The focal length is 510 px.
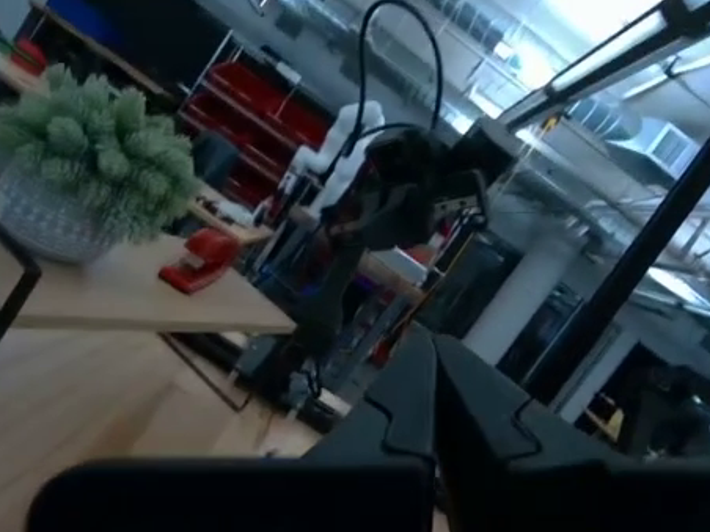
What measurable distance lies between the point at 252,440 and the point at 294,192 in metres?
1.908

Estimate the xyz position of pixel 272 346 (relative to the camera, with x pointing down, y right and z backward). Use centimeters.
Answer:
(12.7, -12.9, -81.2)

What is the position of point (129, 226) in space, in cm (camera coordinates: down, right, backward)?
(-3.1, -17.7, -41.2)

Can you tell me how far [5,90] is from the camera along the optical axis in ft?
8.616

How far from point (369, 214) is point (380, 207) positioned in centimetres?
1.4

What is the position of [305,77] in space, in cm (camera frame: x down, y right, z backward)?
(-162.0, -41.7, -443.5)

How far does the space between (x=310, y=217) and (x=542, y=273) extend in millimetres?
2825

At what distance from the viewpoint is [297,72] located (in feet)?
14.488

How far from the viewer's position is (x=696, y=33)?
5.712 feet

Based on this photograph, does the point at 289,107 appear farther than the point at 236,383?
Yes

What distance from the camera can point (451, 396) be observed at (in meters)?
0.079

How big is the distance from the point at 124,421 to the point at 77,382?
66 millimetres

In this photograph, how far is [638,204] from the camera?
4317mm

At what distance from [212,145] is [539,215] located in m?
2.861

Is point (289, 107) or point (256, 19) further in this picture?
point (256, 19)

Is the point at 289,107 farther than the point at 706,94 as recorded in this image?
Yes

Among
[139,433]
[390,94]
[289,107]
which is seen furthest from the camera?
[390,94]

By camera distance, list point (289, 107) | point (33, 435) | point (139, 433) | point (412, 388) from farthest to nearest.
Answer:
point (289, 107) > point (139, 433) > point (33, 435) > point (412, 388)

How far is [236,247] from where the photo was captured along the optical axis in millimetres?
665

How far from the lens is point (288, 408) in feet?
2.632

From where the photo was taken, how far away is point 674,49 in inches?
76.60

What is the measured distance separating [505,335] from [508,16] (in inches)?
101.50

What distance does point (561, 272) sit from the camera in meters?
4.477
